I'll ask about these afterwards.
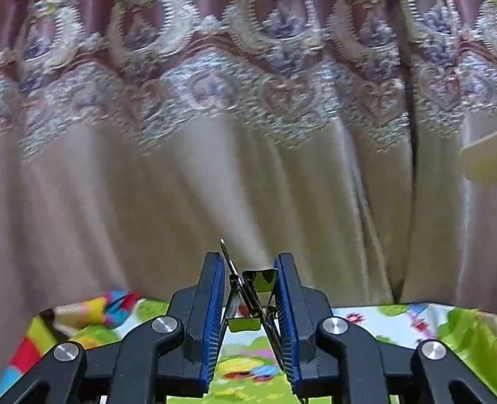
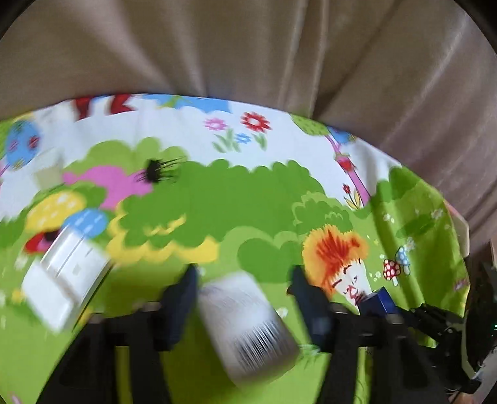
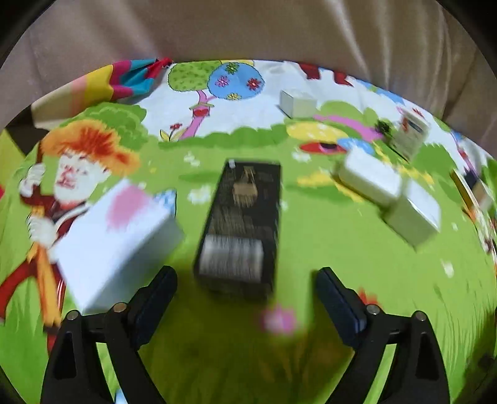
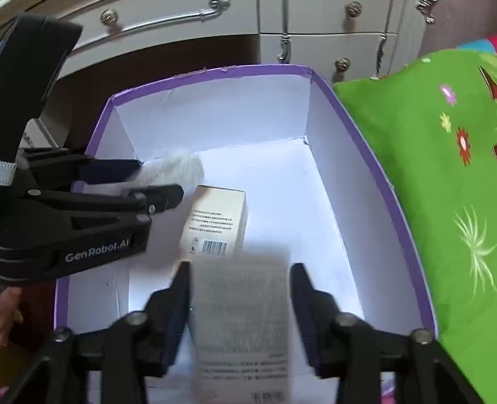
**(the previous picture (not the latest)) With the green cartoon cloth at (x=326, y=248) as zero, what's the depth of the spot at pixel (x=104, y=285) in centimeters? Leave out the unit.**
-4.6

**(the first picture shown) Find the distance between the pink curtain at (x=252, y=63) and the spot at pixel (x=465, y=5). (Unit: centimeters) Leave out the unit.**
56.6

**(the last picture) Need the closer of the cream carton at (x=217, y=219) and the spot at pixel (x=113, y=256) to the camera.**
spot at pixel (x=113, y=256)

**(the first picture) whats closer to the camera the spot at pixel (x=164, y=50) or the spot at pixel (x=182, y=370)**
spot at pixel (x=182, y=370)

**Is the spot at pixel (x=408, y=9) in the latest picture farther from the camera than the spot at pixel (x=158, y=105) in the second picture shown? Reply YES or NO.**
YES

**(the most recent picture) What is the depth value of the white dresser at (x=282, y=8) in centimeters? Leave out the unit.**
31.4

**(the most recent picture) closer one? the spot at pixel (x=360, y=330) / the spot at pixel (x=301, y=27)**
spot at pixel (x=360, y=330)

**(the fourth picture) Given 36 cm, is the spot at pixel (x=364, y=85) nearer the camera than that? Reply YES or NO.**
YES

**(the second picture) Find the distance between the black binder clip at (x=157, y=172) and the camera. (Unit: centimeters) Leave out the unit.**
21.3

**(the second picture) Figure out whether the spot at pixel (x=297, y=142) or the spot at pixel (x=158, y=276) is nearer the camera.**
spot at pixel (x=158, y=276)

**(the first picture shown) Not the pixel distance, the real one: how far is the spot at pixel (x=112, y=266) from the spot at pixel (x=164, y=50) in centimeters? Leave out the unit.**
51.1

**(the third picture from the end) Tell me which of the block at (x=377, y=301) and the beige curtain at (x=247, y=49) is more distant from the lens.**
beige curtain

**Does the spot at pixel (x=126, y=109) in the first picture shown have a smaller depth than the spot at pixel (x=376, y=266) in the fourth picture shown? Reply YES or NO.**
NO

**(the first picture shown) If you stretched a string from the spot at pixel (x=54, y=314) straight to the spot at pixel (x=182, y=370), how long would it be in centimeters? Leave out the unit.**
57.4

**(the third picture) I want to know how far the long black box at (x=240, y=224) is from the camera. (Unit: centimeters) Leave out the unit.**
9.5

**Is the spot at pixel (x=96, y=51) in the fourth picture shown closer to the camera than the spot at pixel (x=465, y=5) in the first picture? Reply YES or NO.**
YES

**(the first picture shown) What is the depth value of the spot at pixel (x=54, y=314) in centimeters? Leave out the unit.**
50.2

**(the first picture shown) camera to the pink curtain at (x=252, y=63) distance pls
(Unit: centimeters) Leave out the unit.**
61.9

